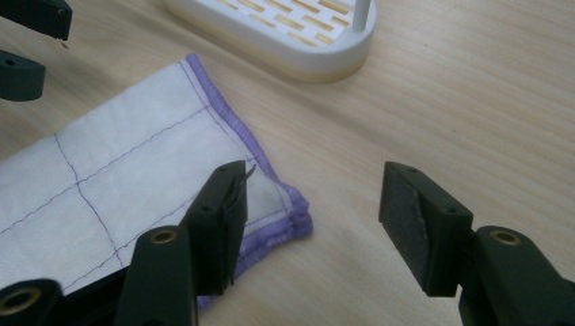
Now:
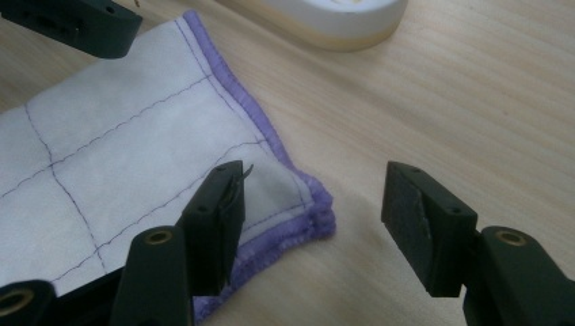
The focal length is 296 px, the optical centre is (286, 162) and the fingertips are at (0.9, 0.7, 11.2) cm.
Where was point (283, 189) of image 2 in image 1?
[268, 197]
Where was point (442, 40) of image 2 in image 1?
[401, 71]
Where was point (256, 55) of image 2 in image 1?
[247, 88]
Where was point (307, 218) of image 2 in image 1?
[287, 220]
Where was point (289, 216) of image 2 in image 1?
[273, 219]
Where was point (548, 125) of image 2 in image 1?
[488, 140]
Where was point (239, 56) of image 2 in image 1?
[233, 89]
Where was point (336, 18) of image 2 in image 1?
[312, 58]
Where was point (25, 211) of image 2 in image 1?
[56, 221]
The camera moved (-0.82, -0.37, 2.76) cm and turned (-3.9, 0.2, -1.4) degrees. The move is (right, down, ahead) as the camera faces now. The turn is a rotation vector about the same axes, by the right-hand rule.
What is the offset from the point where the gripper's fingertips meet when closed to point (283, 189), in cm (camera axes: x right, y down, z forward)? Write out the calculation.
Match in image 1: (268, 197)
Lens distortion: small
Without the rotation = (268, 197) rotated by (3.9, -0.2, 1.4) degrees = (266, 176)
Parallax in x = 266 - 283 = -17 px
Pixels from centre = 266 - 286 = -20 px
Depth = (focal length * move right - pixels from centre * move ahead) / parallax = (296 * (-0.82) - (-20) * 2.76) / (-17) = (-242.72 - (-55.2)) / (-17) = -187.52 / (-17) = 11.0 cm
Right of the camera = (x - centre x) * depth / focal length = (283 - 286) * 11.0 / 296 = -0.1 cm
Down from the camera = (y - centre y) * depth / focal length = (189 - 162) * 11.0 / 296 = 1.0 cm
Offset = (right, down, depth) - fingertips = (-0.1, 1.0, 11.0) - (0.9, 0.7, 11.2) = (-1.0, 0.3, -0.2) cm
Would closing now pinch that exact spot? yes
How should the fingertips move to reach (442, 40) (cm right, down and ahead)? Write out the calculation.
Match in image 1: (401, 71)
Lens distortion: small
Without the rotation = (401, 71) rotated by (3.9, -0.2, 1.4) degrees = (405, 52)
Parallax in x = 405 - 442 = -37 px
Pixels from centre = 405 - 286 = 119 px
Depth = (focal length * move right - pixels from centre * move ahead) / parallax = (296 * (-0.82) - 119 * 2.76) / (-37) = (-242.72 - 328.44) / (-37) = -571.16 / (-37) = 15.4 cm
Right of the camera = (x - centre x) * depth / focal length = (442 - 286) * 15.4 / 296 = 8.1 cm
Down from the camera = (y - centre y) * depth / focal length = (40 - 162) * 15.4 / 296 = -6.3 cm
Offset = (right, down, depth) - fingertips = (8.1, -6.3, 15.4) - (0.9, 0.7, 11.2) = (7.2, -7.0, 4.2) cm
Would closing now pinch that exact spot? no
